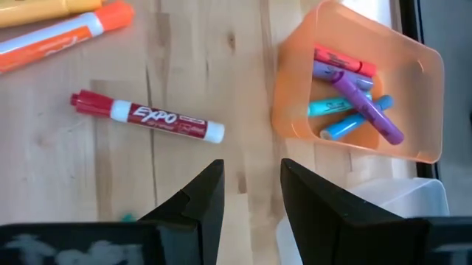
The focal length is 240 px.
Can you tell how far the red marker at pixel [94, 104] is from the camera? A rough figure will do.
about 0.18 m
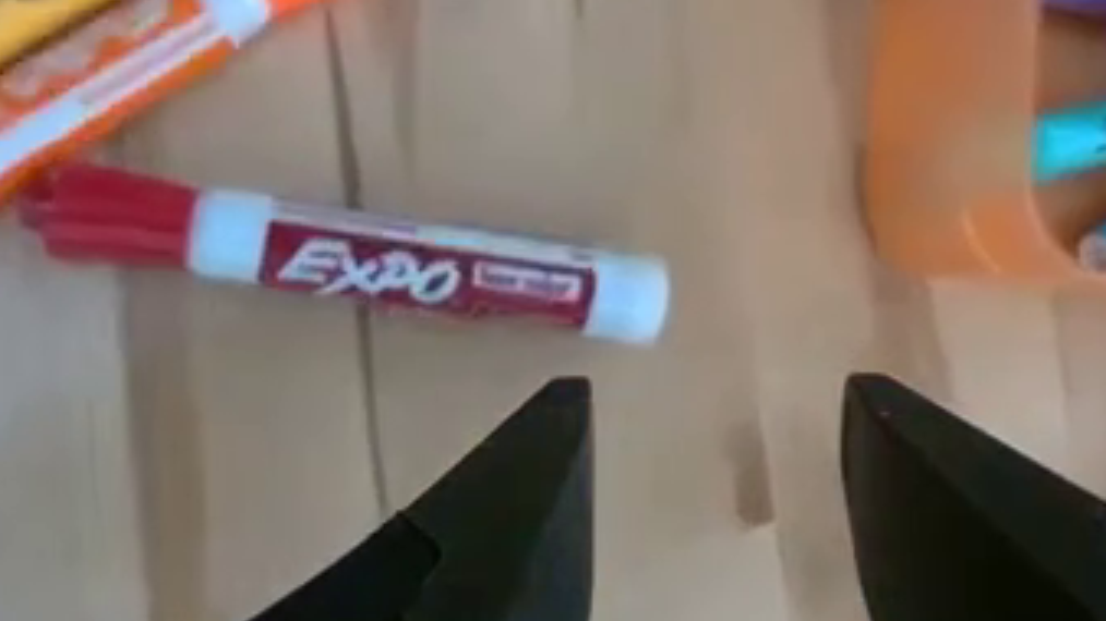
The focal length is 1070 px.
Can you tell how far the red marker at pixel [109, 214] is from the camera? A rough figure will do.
about 0.19 m
